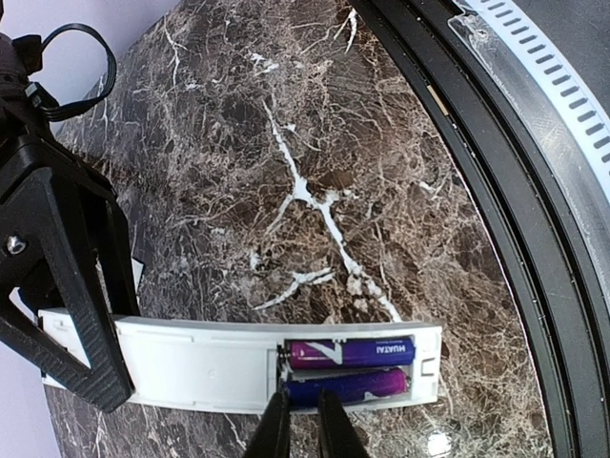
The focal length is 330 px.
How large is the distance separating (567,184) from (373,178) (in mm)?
138

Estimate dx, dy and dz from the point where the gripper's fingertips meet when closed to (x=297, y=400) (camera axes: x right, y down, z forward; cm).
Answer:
(-0.2, -0.1, 0.1)

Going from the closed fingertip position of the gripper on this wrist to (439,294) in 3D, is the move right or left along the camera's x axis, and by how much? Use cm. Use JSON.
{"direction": "right", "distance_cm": 8.8}

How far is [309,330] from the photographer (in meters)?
0.104

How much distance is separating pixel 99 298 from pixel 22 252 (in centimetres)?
3.2

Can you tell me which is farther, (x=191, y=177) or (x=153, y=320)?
(x=191, y=177)

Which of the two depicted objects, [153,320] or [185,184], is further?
[185,184]

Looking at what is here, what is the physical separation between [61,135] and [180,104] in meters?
0.401

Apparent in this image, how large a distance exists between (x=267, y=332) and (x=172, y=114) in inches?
12.97

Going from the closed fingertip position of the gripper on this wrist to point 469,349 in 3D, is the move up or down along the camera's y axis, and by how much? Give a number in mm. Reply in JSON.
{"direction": "down", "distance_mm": 21}

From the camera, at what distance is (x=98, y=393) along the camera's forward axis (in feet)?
0.281

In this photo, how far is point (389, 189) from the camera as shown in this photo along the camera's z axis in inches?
8.65

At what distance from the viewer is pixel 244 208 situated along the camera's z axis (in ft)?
0.897

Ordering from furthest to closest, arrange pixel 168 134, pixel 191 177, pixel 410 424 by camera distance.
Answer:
pixel 168 134 → pixel 191 177 → pixel 410 424

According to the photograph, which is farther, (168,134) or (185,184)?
(168,134)

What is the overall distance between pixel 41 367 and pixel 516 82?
0.307 m

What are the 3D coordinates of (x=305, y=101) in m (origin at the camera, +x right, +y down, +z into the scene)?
(0.007, -0.109, 0.265)

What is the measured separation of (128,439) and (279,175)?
35.3cm

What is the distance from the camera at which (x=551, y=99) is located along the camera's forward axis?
6.68 inches

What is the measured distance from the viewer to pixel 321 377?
10.1 cm

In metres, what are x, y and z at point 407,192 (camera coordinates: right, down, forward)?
(0.075, -0.026, 0.214)

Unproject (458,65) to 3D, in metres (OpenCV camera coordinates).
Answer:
(0.125, -0.127, 0.209)

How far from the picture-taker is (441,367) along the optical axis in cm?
18.5

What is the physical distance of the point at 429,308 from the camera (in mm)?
194

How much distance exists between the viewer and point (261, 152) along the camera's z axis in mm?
275

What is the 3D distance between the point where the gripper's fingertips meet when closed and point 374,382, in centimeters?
2.4

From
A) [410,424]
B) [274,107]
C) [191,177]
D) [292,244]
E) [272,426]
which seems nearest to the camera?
[272,426]
